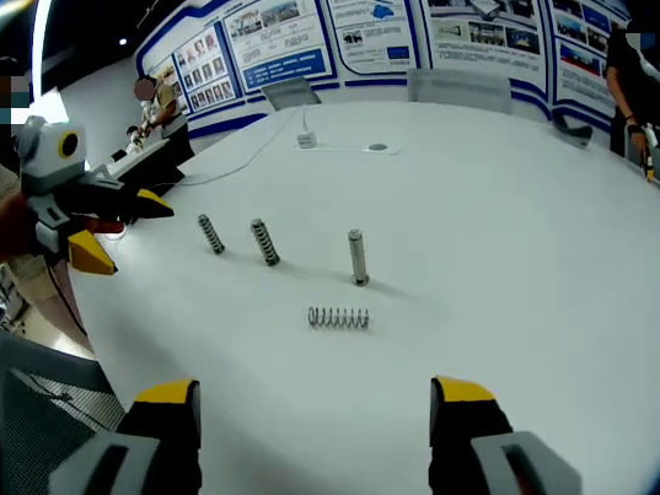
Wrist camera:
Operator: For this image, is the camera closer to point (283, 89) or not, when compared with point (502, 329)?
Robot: no
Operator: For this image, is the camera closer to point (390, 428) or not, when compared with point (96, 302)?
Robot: yes
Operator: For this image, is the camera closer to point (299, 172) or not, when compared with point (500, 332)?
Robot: no
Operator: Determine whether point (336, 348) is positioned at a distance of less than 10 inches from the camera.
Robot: yes
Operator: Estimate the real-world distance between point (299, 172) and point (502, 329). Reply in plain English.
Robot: 16.5 inches or so.
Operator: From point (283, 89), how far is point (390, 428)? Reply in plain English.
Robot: Around 71.1 inches, point to point.
